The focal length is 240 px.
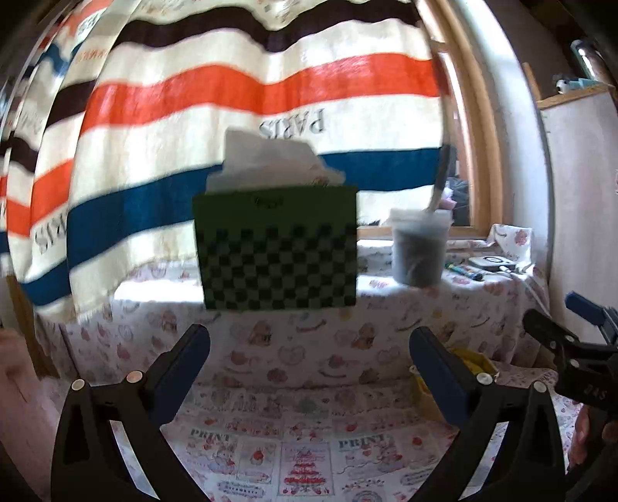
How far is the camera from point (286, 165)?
0.828 ft

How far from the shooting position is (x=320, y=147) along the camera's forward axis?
316 mm

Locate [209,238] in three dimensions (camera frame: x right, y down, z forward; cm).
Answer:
(-10.2, -2.1, 23.2)

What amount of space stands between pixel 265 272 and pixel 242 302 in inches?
1.78

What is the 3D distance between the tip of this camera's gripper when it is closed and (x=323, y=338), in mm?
174

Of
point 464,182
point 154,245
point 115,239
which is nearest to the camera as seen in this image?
point 115,239

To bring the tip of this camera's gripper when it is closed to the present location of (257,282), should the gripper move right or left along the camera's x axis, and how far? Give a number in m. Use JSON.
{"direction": "left", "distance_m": 0.053}

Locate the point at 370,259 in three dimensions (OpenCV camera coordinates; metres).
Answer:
(0.104, 0.002, 0.384)

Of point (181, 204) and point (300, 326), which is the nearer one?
point (181, 204)

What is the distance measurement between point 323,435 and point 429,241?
279mm

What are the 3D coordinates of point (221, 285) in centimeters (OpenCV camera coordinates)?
(-9.4, 2.9, 24.6)

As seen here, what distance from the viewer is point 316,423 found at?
242mm

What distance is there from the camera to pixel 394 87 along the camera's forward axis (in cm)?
23.6

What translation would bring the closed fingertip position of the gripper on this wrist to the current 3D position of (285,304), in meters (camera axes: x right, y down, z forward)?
(-0.024, 0.015, 0.124)

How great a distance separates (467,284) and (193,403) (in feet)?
1.418

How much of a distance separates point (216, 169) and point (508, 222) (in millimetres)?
567

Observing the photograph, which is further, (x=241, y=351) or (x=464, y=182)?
(x=464, y=182)

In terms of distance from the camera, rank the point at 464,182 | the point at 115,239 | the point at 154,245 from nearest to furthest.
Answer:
the point at 115,239 → the point at 154,245 → the point at 464,182

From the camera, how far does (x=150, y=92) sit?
0.675ft

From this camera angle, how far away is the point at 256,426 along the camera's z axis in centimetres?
23.3

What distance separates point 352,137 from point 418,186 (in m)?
0.118

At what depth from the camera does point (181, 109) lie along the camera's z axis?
0.219 metres

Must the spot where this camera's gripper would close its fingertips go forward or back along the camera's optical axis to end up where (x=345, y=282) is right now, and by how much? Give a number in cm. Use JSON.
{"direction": "forward", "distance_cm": 12.1}

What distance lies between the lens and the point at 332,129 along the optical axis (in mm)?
296

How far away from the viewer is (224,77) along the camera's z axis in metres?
0.234

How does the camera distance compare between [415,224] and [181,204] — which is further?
[415,224]

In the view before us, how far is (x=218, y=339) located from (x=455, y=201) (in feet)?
1.865
